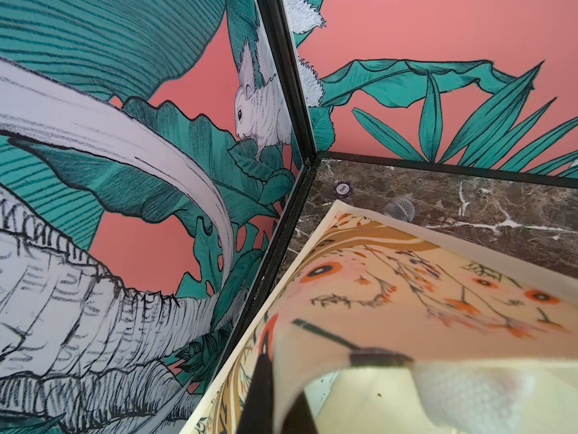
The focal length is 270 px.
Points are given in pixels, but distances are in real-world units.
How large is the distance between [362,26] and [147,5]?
317mm

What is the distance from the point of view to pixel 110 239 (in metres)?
0.269

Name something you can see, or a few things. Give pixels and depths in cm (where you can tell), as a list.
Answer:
- mesh ball [399, 209]
- poker chip [342, 188]: 58.6 cm

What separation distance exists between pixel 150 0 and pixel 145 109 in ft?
0.329

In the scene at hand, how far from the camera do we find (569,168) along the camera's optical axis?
1.622 ft

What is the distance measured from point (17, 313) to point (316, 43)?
0.520 metres

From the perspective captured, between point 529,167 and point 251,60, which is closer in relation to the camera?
point 251,60

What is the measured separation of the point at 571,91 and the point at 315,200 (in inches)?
16.36

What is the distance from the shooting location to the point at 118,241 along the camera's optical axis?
27.7 centimetres

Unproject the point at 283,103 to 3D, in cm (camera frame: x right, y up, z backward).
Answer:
(-1.3, 22.0, -56.0)

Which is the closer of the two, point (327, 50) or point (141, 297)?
point (141, 297)

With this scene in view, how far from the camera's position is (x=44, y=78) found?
19.7 centimetres

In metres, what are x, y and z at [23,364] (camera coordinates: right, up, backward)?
(-0.227, -0.118, -0.220)

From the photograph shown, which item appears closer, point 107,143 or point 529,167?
point 107,143

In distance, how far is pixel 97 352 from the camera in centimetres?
28.1

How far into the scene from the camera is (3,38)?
0.567ft

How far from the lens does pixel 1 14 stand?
0.170 meters

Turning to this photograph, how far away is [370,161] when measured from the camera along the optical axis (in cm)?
62.0
